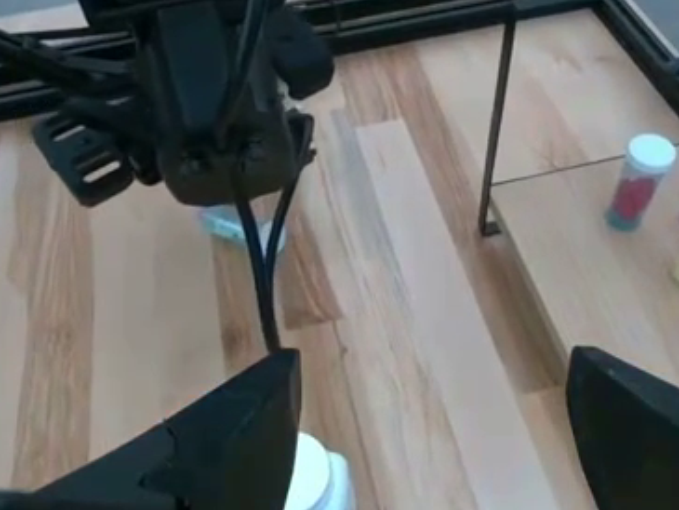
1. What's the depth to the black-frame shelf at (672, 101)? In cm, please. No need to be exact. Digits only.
50
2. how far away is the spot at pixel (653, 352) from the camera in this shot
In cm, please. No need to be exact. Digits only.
33
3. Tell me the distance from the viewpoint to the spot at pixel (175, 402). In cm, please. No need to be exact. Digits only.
39
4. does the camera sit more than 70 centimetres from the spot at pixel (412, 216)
No
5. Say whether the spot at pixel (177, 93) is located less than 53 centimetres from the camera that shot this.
Yes
